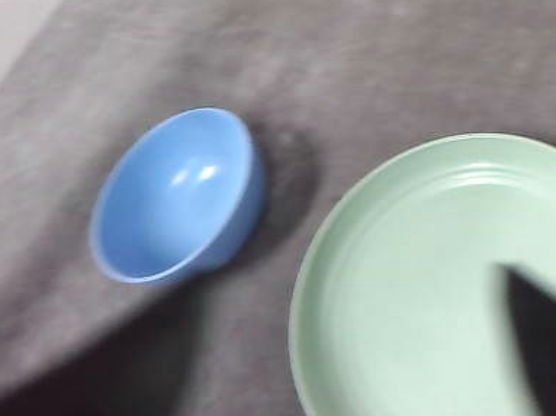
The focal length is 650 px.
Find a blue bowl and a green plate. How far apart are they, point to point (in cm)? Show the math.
Blue bowl: at (177, 209), depth ≈ 51.4 cm
Green plate: at (410, 377), depth ≈ 35.8 cm
Gap in the image plane ≈ 18.4 cm
Depth gap = 51.4 - 35.8 = 15.6 cm
Distance = √(gap in the image plane² + depth gap²) = √(18.4² + 15.6²) = 24.1 cm
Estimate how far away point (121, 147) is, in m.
0.611
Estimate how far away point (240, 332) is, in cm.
43.5
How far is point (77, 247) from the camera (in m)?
0.565
